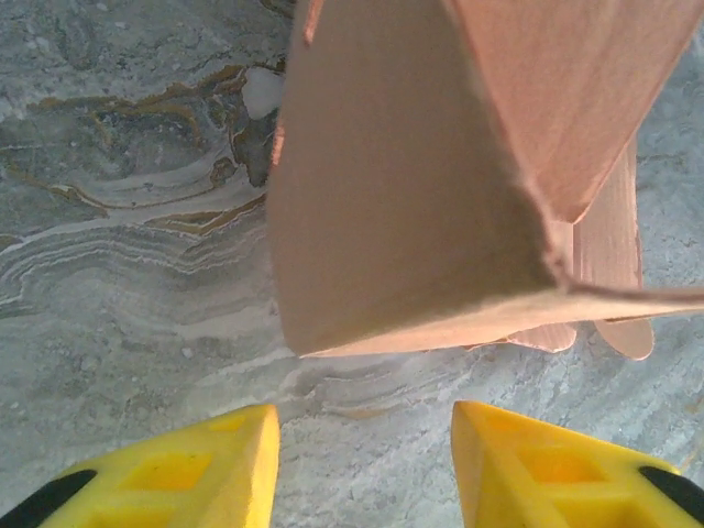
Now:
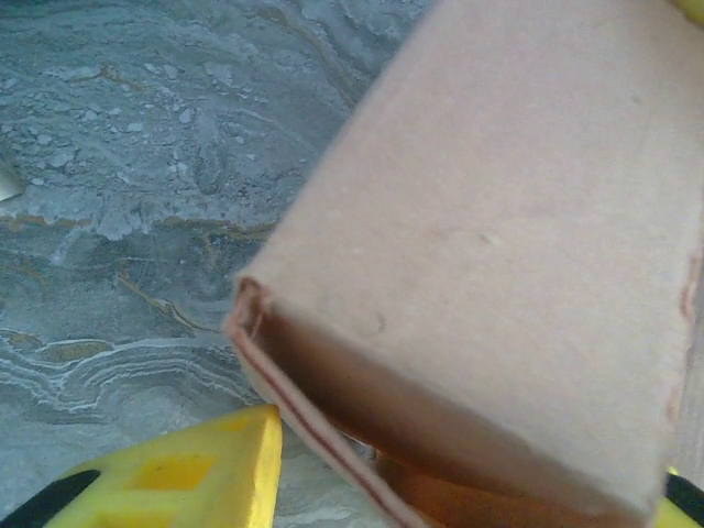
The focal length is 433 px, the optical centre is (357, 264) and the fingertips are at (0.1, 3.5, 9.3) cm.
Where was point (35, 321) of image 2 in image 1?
out of view
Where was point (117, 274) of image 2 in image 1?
[2, 165]
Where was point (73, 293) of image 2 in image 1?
out of view
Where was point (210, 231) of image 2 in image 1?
[96, 109]
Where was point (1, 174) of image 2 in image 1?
out of view
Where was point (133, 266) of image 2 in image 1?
[19, 155]
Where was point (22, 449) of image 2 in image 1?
out of view
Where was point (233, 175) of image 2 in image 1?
[106, 47]
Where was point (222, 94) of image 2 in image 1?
out of view
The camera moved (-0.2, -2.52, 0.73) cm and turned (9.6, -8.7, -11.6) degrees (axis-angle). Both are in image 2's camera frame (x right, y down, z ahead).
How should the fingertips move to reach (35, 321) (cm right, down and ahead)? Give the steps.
In image 1: out of view, so can't triangulate
Depth by eye: about 11.3 cm
Right of the camera = (x - centre x) * depth / focal length = (35 - 357) * 11.3 / 433 = -8.4 cm
Down from the camera = (y - centre y) * depth / focal length = (321 - 264) * 11.3 / 433 = 1.5 cm
Offset = (right, down, depth) - fingertips = (-8.4, 1.5, 11.3) - (0.1, 3.5, 9.3) = (-8.5, -2.0, 2.0) cm
Between the fingers? no
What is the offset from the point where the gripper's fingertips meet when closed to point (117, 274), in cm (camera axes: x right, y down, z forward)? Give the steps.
In image 1: (2, 165)
Lens distortion: small
Without the rotation = (2, 165) rotated by (-9.6, 8.7, 11.6) degrees = (125, 191)
Parallax in y = 191 - 274 = -83 px
Pixels from centre = 191 - 264 = -73 px
Depth = (focal length * move down - pixels from centre * move ahead) / parallax = (433 * (-2.52) - (-73) * 0.73) / (-83) = (-1091.16 - (-53.29)) / (-83) = -1037.87 / (-83) = 12.5 cm
Right of the camera = (x - centre x) * depth / focal length = (117 - 357) * 12.5 / 433 = -6.9 cm
Down from the camera = (y - centre y) * depth / focal length = (274 - 264) * 12.5 / 433 = 0.3 cm
Offset = (right, down, depth) - fingertips = (-6.9, 0.3, 12.5) - (0.1, 3.5, 9.3) = (-7.0, -3.2, 3.2) cm
Between the fingers? no
